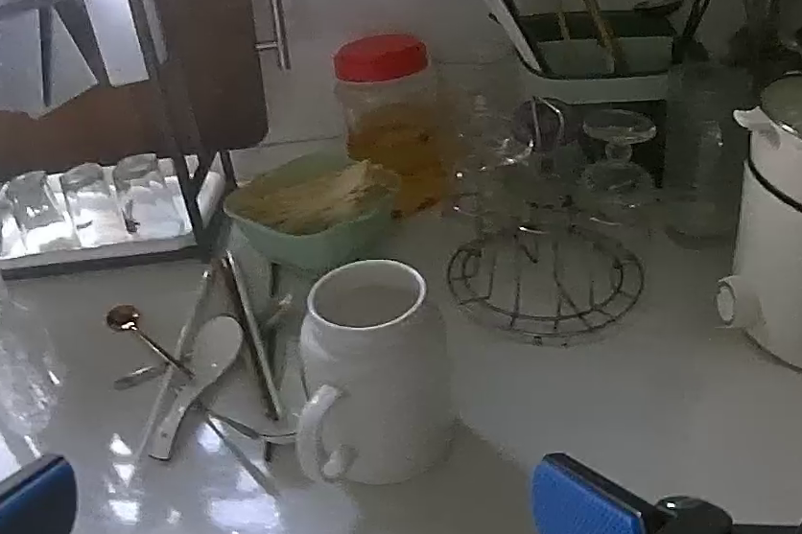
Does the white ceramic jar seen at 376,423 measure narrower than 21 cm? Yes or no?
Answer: yes
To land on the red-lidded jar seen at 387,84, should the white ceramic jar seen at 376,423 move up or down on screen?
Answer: up
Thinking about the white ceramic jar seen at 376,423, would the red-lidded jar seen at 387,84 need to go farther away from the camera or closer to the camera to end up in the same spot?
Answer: closer
